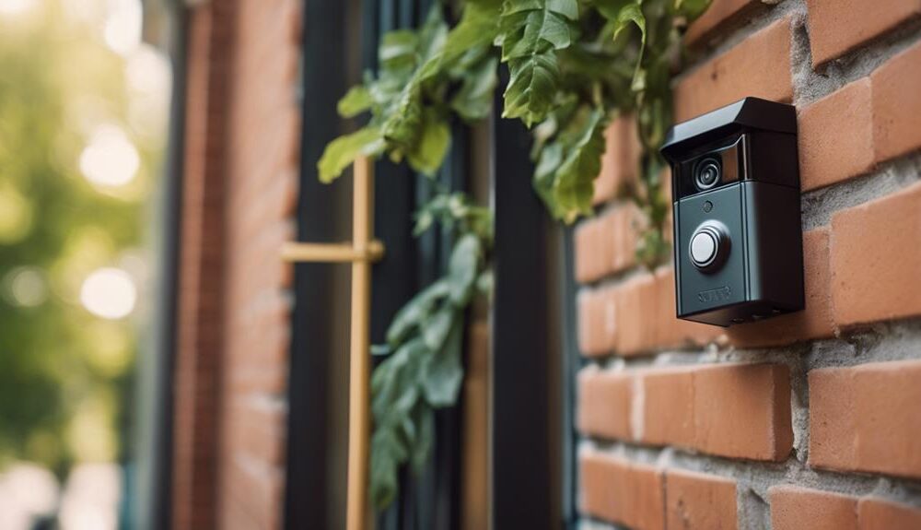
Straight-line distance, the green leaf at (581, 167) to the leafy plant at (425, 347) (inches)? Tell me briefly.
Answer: 13.2 in or so.
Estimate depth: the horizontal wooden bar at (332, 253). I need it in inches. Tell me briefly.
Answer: 49.2 in from the camera.
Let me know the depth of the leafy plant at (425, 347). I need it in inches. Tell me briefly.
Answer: Roughly 49.0 in.
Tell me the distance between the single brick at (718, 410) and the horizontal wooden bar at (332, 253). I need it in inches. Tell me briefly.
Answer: It comes to 16.8 in.
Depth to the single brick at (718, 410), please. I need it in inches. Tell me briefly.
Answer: Roughly 37.1 in from the viewpoint.
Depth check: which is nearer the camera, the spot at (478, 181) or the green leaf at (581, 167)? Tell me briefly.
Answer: The green leaf at (581, 167) is nearer the lens.
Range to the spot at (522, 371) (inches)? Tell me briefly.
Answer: It's about 48.3 in away.
